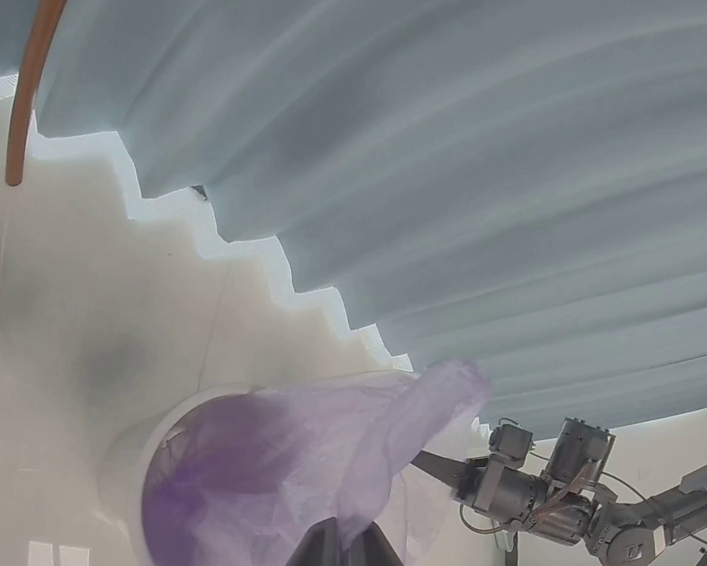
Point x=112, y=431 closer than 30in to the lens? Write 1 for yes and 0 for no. 1
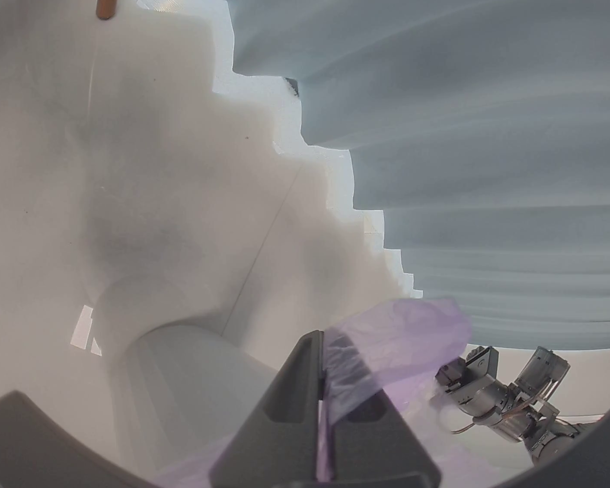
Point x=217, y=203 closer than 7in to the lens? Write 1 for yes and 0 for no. 0
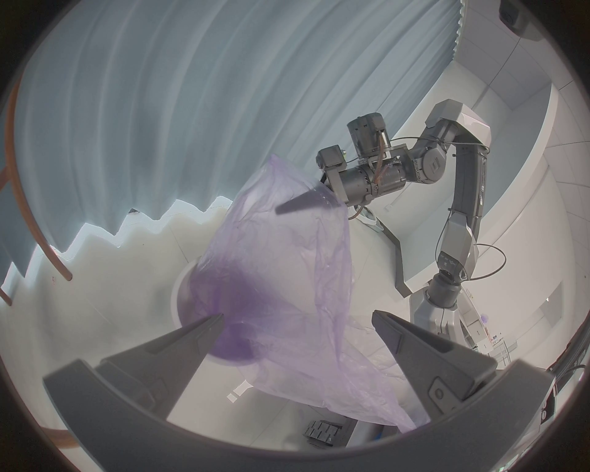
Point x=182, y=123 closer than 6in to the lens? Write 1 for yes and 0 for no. 0
